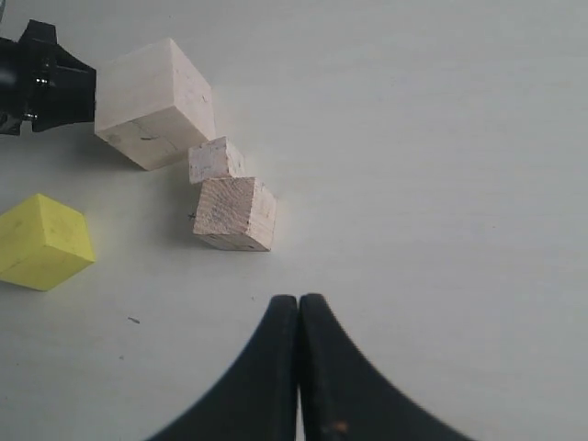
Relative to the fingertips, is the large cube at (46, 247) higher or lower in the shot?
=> higher
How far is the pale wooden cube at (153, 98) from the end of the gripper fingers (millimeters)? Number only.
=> 317
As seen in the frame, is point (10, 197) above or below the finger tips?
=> above
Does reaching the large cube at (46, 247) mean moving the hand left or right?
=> left
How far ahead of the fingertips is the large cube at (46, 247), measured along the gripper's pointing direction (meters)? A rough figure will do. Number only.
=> 0.26
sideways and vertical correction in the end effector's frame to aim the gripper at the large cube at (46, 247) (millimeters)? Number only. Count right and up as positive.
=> (-214, -102)
